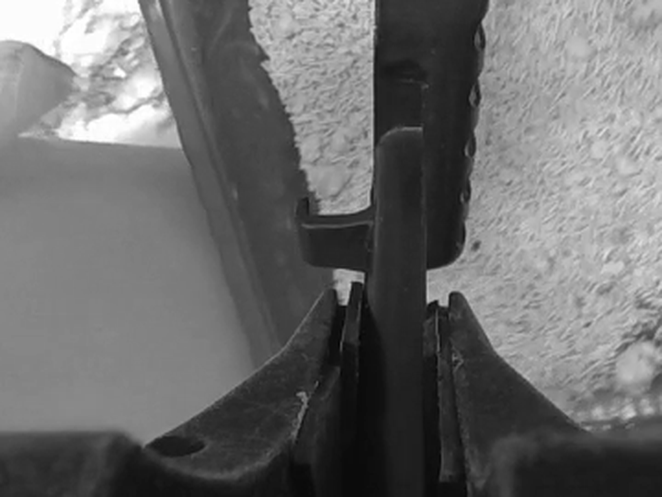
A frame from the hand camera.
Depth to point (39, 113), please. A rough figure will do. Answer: About 26 centimetres.
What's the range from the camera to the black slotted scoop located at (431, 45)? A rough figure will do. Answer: About 17 centimetres.
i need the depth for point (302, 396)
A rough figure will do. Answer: About 9 centimetres.
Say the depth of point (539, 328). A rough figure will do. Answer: About 31 centimetres.
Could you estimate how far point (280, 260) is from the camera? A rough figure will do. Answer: About 33 centimetres.
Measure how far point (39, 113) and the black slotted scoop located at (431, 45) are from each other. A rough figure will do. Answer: About 15 centimetres.
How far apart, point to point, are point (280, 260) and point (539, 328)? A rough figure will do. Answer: About 12 centimetres.
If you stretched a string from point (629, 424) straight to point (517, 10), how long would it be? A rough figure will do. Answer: About 18 centimetres.
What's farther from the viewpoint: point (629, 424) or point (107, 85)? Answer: Point (107, 85).
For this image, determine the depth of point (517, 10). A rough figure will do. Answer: About 30 centimetres.
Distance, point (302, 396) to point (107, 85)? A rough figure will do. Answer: About 39 centimetres.
